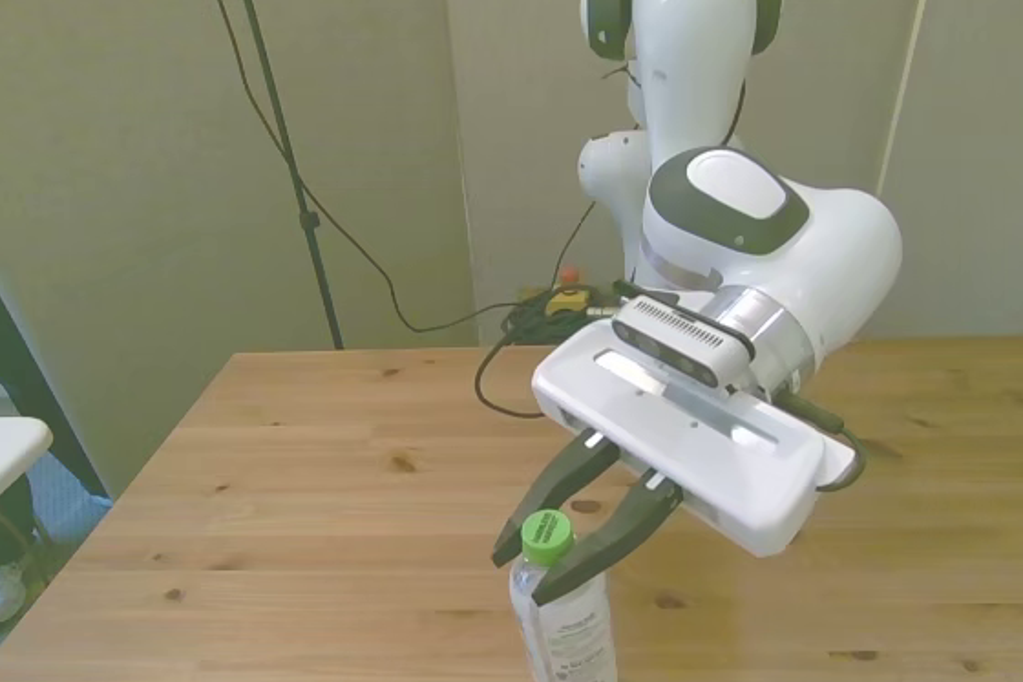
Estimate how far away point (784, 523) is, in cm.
37.7
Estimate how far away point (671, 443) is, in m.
0.422
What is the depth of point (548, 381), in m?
0.483
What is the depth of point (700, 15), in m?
0.578
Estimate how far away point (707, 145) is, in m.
0.491
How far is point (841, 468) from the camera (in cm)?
39.9
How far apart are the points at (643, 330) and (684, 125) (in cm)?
25.5
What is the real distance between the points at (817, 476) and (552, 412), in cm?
18.3
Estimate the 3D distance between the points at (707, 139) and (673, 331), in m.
0.263
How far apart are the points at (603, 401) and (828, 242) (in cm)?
17.8
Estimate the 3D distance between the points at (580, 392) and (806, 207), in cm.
19.6
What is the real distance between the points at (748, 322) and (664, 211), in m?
0.101
